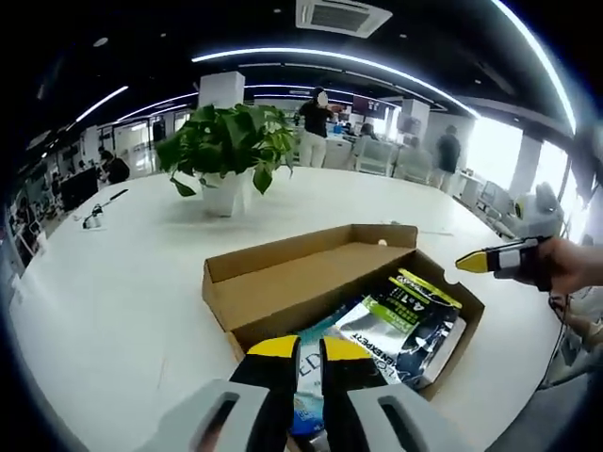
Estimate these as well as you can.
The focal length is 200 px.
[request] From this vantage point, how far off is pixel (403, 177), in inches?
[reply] 114.2 in
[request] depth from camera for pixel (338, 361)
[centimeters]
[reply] 7.5 cm
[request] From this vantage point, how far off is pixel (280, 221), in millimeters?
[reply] 492 mm
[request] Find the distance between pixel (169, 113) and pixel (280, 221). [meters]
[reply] 6.020 m
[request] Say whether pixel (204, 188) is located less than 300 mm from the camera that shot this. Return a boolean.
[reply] false
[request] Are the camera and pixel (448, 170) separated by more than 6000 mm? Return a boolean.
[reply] false
